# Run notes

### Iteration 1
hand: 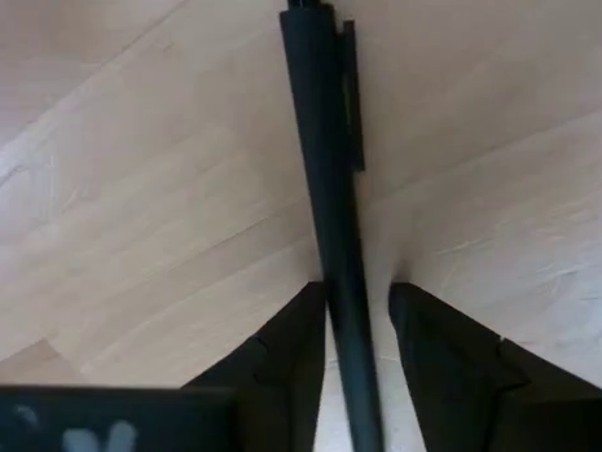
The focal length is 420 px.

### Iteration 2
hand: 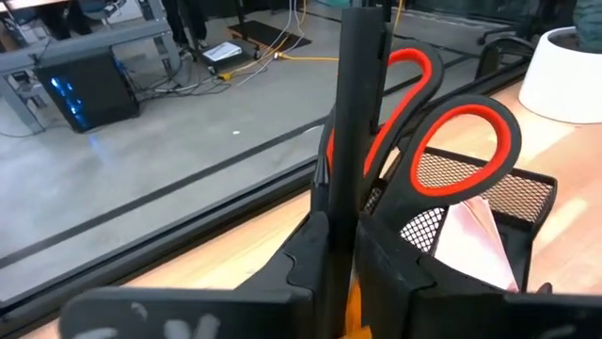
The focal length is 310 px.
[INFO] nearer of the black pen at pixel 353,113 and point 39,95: The black pen at pixel 353,113.
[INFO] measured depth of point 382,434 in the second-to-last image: 110 millimeters.
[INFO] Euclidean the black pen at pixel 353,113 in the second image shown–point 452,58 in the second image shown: 2879 millimeters.
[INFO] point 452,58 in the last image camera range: 2516 millimeters.
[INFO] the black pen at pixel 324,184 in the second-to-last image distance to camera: 80 millimeters.
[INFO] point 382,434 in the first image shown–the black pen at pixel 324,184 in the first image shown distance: 71 millimeters.
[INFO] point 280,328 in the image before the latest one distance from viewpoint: 75 millimeters.
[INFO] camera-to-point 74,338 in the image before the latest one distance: 112 millimeters.
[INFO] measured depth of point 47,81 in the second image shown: 2021 millimeters.
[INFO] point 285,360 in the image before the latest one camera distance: 64 millimeters.
